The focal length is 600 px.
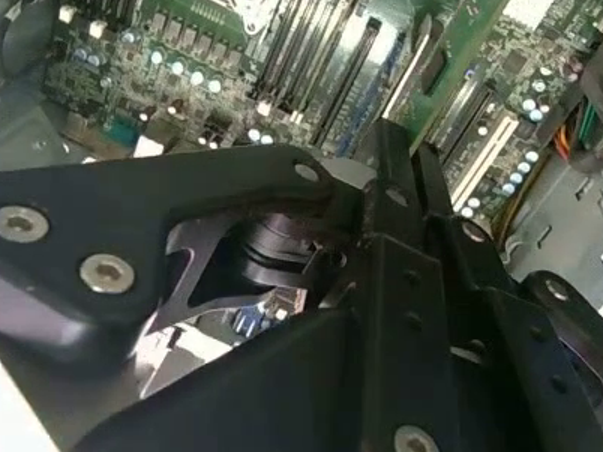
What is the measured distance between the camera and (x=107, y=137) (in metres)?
0.422

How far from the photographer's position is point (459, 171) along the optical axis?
0.394 metres

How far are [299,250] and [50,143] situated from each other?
0.312m

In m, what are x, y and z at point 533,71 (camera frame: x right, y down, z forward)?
(0.142, -0.095, 0.348)

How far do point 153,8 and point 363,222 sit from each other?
1.033 feet

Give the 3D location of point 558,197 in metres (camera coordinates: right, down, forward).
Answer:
(0.155, -0.017, 0.345)

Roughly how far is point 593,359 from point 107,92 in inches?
15.07

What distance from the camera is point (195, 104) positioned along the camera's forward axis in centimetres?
40.8

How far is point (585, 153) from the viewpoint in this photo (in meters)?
0.302

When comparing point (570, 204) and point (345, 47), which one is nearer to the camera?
point (570, 204)

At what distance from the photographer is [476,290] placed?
0.103m

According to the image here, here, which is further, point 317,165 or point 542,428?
point 317,165

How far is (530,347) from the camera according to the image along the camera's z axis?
0.087m

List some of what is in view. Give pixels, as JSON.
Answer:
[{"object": "stick", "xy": [479, 3]}]

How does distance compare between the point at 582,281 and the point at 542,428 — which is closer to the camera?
the point at 542,428

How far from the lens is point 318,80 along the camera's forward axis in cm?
37.9

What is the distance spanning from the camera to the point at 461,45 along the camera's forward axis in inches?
6.39

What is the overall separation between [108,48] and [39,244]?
0.358 meters
